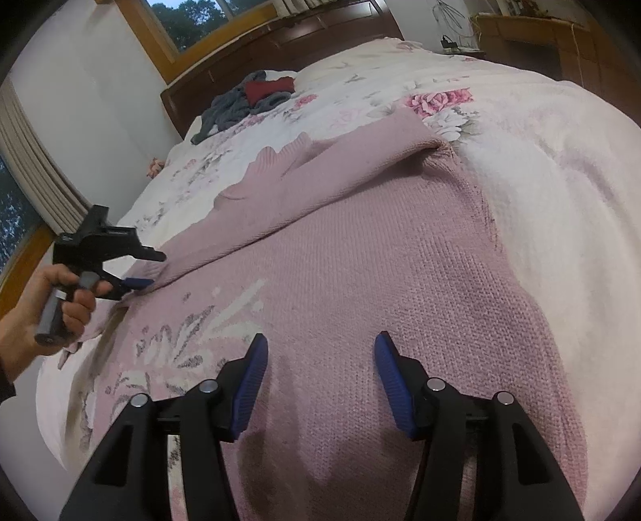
Seen from the camera, the spot at pixel (197,246) lies at a depth of 31.8 cm.
From where the picture was taken, the spot at pixel (156,372) is about 17.8 cm away.
From the viewpoint of this photo, the spot at pixel (177,111) is 140.4 cm away.
In camera coordinates, the spot at pixel (319,65) has a depth of 110.6 cm.
Measured in 3D, the distance from the spot at pixel (492,154) to the spot at pixel (431,374) is 18.5 cm.
Between the spot at pixel (492,154) and the spot at pixel (261,416), the nearer to the camera turns out to be the spot at pixel (261,416).
The distance of the spot at pixel (197,246) from the spot at pixel (319,65) is about 137.4 cm.
From the viewpoint of this photo, the spot at pixel (431,374) is 9.1 cm away.
